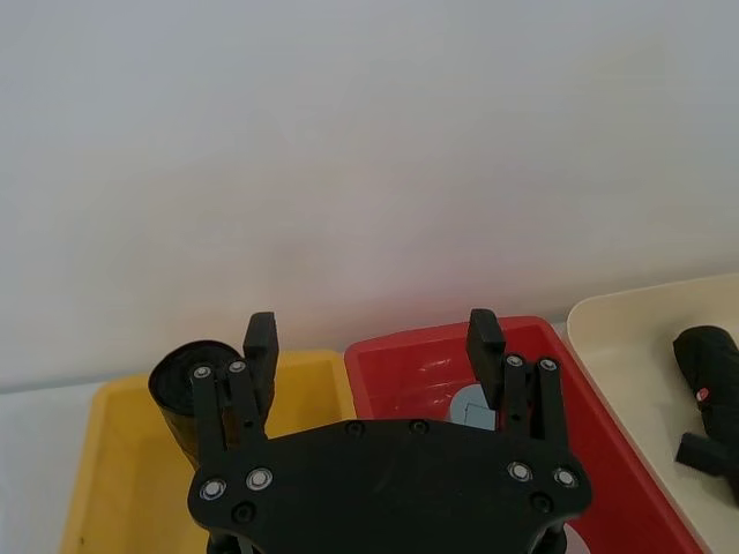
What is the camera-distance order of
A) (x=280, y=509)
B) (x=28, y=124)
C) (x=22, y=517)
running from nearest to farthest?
(x=280, y=509)
(x=28, y=124)
(x=22, y=517)

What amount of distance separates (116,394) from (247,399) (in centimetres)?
25.6

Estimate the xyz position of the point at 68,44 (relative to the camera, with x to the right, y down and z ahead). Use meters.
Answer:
(-0.166, -0.130, 0.249)

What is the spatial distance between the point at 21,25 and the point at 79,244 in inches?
5.72

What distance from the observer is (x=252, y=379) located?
0.149 meters

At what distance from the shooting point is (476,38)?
285mm

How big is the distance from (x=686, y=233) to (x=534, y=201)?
0.617 ft

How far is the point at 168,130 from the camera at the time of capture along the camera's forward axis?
0.950 ft

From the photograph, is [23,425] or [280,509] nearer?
[280,509]

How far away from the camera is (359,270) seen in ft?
1.296

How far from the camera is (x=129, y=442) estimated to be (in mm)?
359

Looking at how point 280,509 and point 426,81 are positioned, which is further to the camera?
point 426,81

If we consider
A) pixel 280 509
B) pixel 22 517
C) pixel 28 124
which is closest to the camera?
pixel 280 509

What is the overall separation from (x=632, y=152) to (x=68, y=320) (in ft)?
1.595

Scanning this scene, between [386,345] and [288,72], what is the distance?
22.1 centimetres

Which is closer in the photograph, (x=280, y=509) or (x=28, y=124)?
(x=280, y=509)

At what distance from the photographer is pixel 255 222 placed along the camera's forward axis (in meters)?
0.345

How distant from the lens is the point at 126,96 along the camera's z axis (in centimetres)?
27.0

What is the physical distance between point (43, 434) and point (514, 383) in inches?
16.32

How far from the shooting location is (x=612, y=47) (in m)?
0.306

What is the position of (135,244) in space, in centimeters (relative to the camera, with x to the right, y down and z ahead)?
(-17.5, -2.6, 34.0)

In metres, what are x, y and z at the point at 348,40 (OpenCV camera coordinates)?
(-0.012, -0.144, 0.274)

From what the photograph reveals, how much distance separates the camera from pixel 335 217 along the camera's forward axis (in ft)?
1.166
